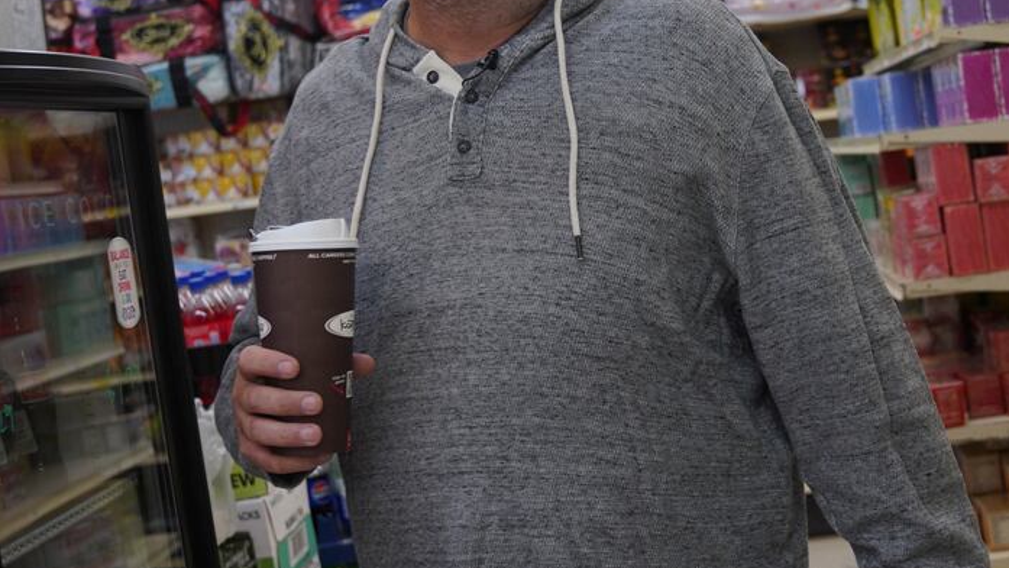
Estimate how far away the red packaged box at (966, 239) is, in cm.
332.8
